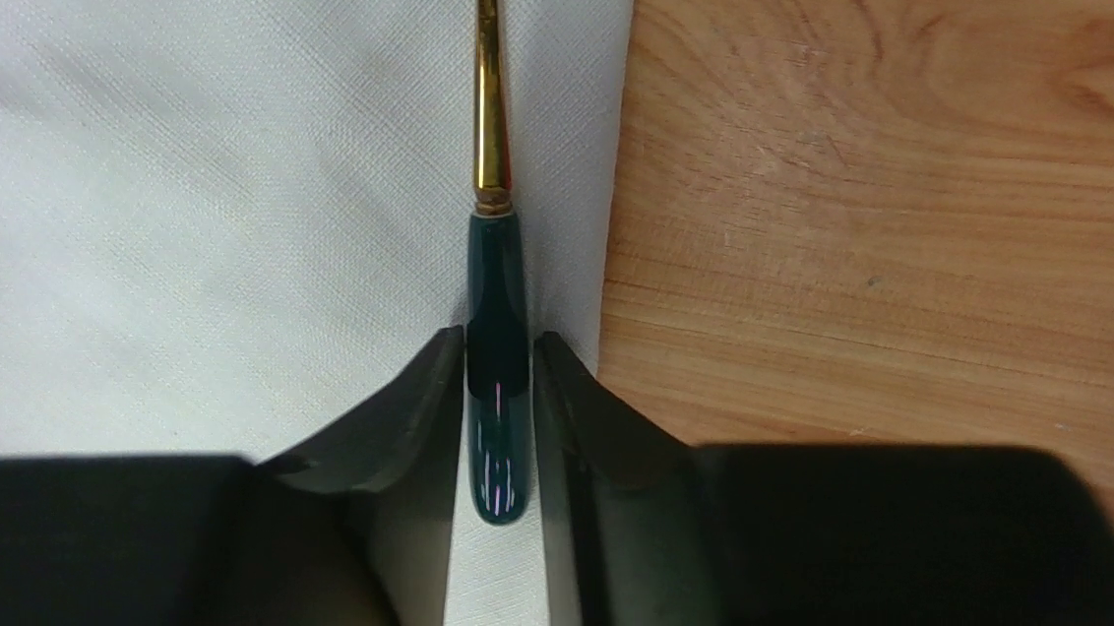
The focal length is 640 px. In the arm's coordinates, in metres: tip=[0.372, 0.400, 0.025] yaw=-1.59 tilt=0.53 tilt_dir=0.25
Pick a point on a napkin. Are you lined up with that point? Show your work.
Napkin: at (177, 86)
Spot straight below the gripper: (497, 342)
Gap right in the picture: about -0.070 m
Gap up in the picture: about 0.058 m
Picture right, in the arm's axes = (cos(yaw), sin(yaw)) = (cos(-1.59), sin(-1.59)) = (-0.019, -1.000)
Picture up, in the arm's axes = (-sin(yaw), cos(yaw)) = (1.000, -0.019)
Move = gap right * picture right + gap up * picture up = -0.070 * (-0.019, -1.000) + 0.058 * (1.000, -0.019) = (0.059, 0.069) m
Goal = tip + move = (0.372, 0.400) + (0.059, 0.069) = (0.431, 0.469) m
Distance to move = sqrt(0.059^2 + 0.069^2) = 0.091 m
Lined up (within 0.02 m)? 0.091 >= 0.02, so no
